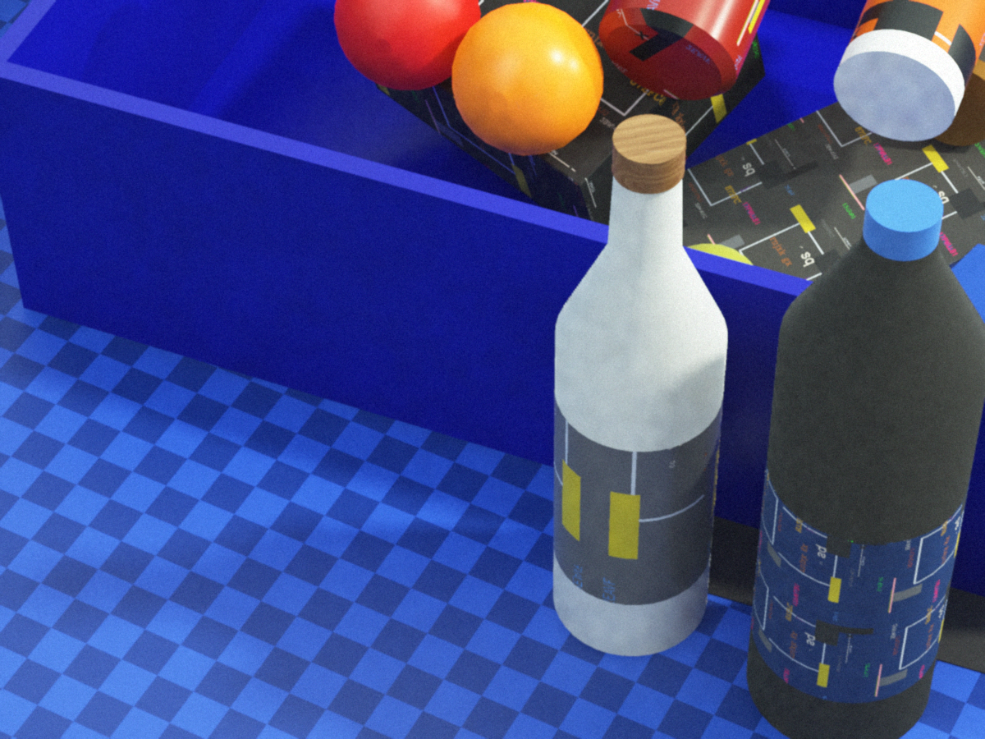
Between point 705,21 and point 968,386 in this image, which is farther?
point 705,21

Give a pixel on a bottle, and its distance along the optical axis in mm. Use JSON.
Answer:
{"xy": [638, 415], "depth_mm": 1141}

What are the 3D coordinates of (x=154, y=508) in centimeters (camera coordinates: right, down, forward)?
(-17.2, 7.1, 133.7)

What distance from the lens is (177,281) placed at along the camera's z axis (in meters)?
1.364

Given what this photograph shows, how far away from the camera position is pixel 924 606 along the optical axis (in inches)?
45.70

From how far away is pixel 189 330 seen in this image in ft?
4.560

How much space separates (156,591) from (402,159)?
33.1cm

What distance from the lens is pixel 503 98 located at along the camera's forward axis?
4.337ft

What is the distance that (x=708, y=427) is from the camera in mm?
1169

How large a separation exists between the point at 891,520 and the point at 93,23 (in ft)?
1.763

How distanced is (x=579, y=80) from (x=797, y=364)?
30.1 centimetres

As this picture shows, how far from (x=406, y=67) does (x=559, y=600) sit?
29.4 centimetres

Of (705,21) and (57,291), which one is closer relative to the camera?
(705,21)

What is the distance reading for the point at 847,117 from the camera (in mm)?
1435

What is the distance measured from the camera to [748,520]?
1320 millimetres

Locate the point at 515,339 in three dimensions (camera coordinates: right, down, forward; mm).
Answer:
(12, -15, 1292)

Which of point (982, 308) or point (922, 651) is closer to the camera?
point (922, 651)

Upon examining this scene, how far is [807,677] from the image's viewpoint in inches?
47.02
